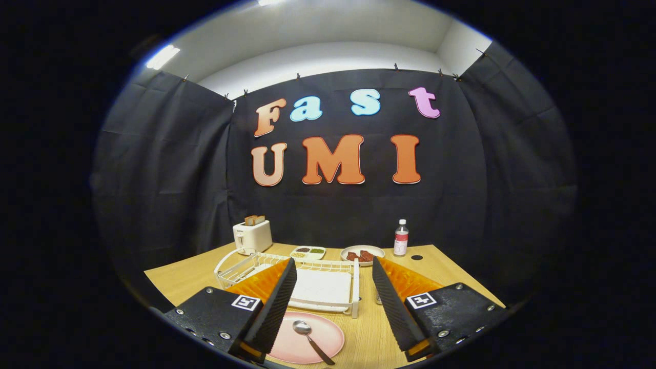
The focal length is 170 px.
Report the depth value at the small bottle at [401, 238]. [centimeters] Roughly is fine. Format: JSON
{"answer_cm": 63}
Need depth of the surface at [439, 162] from the camera. [centimeters] Roughly is fine. Format: JSON
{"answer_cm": 75}
Which is further off, the white toaster at [252, 236] or the surface at [390, 138]? Format: JSON
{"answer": "surface at [390, 138]"}
please estimate depth for the surface at [331, 201]
[centimeters] Roughly is fine. Format: JSON
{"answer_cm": 88}
Quick check: how far is the small bottle at [401, 238] from the white toaster at [252, 236]? [centimeters] Roughly is fine. Format: JSON
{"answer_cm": 62}
